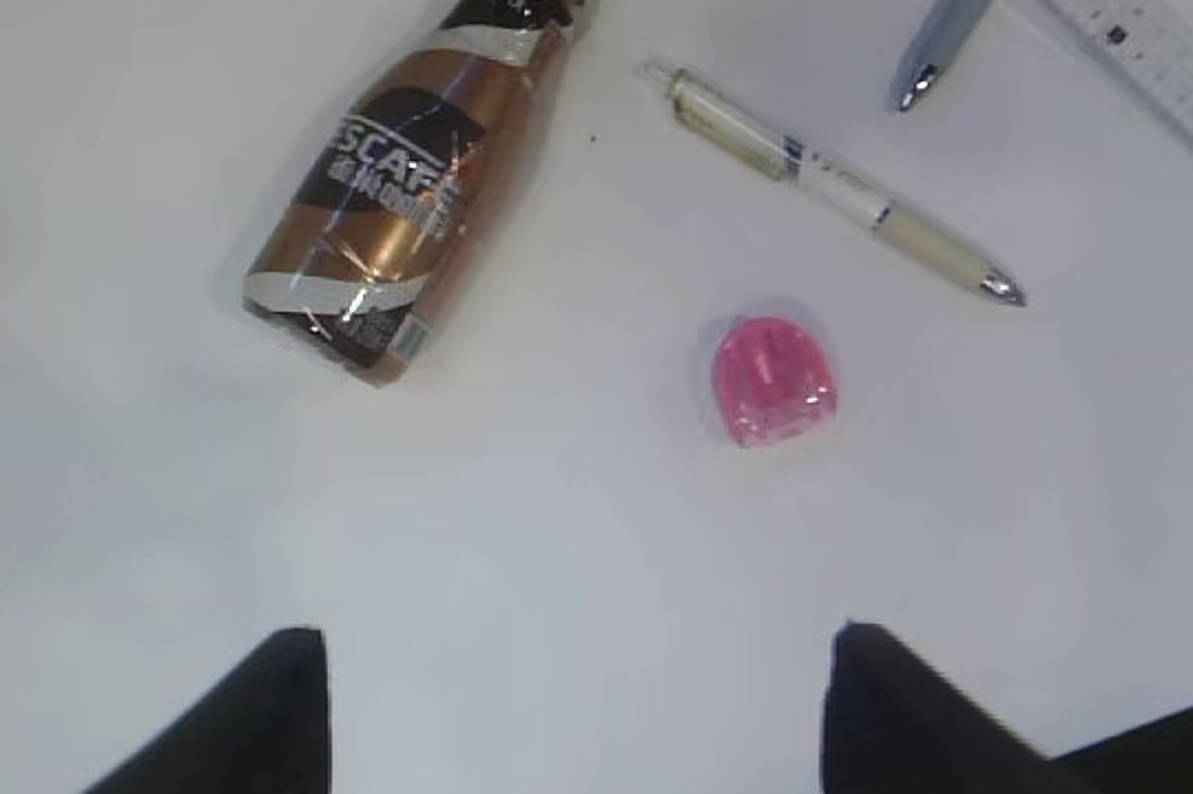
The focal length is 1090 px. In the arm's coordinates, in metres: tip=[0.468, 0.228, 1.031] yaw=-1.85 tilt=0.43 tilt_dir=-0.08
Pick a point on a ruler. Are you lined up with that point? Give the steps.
Ruler: pixel (1123, 23)
Going straight down, the gripper lands at: (632, 549)
Offset right in the picture ≈ 0.161 m
Offset up in the picture ≈ 0.177 m
Picture right, in the arm's axes = (cos(yaw), sin(yaw)) = (cos(-1.85), sin(-1.85)) = (-0.276, -0.961)
Picture up, in the arm's axes = (-sin(yaw), cos(yaw)) = (0.961, -0.276)
Move = offset right × picture right + offset up × picture up = 0.161 × (-0.276, -0.961) + 0.177 × (0.961, -0.276) = (0.126, -0.204) m
New position = tip + move = (0.468, 0.228) + (0.126, -0.204) = (0.594, 0.024) m
Length of the move = √(0.126² + (-0.204)²) = 0.240 m
Lined up (within 0.02 m)? 0.240 ≥ 0.02, so no
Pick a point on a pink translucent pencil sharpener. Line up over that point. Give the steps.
Pink translucent pencil sharpener: pixel (773, 381)
Going straight down, the gripper lands at: (632, 549)
Offset right in the picture ≈ 0.046 m
Offset up in the picture ≈ 0.057 m
Picture right, in the arm's axes = (cos(yaw), sin(yaw)) = (cos(-1.85), sin(-1.85)) = (-0.276, -0.961)
Picture up, in the arm's axes = (-sin(yaw), cos(yaw)) = (0.961, -0.276)
Move = offset right × picture right + offset up × picture up = 0.046 × (-0.276, -0.961) + 0.057 × (0.961, -0.276) = (0.042, -0.060) m
New position = tip + move = (0.468, 0.228) + (0.042, -0.060) = (0.510, 0.168) m
Length of the move = √(0.042² + (-0.060)²) = 0.073 m
Lined up before the move (within 0.02 m)? 0.073 ≥ 0.02, so no
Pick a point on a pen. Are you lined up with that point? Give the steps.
Pen: pixel (704, 111)
Going straight down, the gripper lands at: (632, 549)
Offset right in the picture ≈ 0.023 m
Offset up in the picture ≈ 0.150 m
Picture right, in the arm's axes = (cos(yaw), sin(yaw)) = (cos(-1.85), sin(-1.85)) = (-0.276, -0.961)
Picture up, in the arm's axes = (-sin(yaw), cos(yaw)) = (0.961, -0.276)
Move = offset right × picture right + offset up × picture up = 0.023 × (-0.276, -0.961) + 0.150 × (0.961, -0.276) = (0.138, -0.064) m
New position = tip + move = (0.468, 0.228) + (0.138, -0.064) = (0.606, 0.164) m
Length of the move = √(0.138² + (-0.064)²) = 0.152 m
Lined up (within 0.02 m)? 0.152 ≥ 0.02, so no
